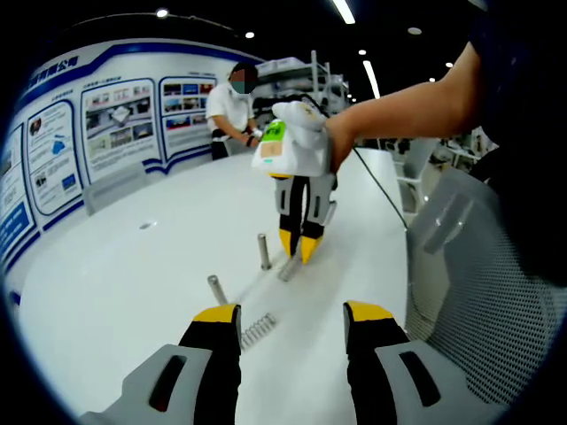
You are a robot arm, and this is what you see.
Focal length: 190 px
(1) What's the depth to the person at pixel (x=232, y=110)? Reply in plain English.
Solution: Around 128.2 cm.
(2) Need the closer of point (x=365, y=273) and point (x=344, y=231) to the camera. Reply in plain English.
Solution: Point (x=365, y=273) is the nearer one.
(3) Pick the nearer of point (x=296, y=271) and point (x=310, y=76). Reply in plain English.
Solution: Pretty sure it's point (x=296, y=271).
(4) Is point (x=241, y=153) nearer to the camera than point (x=285, y=291), or the other way round? Reply in plain English.
Solution: I'd say point (x=285, y=291).
(5) How far away does point (x=376, y=134) sit from the point where this was shot? Reply in plain English.
Solution: 21.9 cm, roughly.
(6) Give the 3D distance separating point (x=310, y=76) and the person at pixel (x=232, y=110). Reply in plain English.
Solution: The distance is about 169.6 cm.
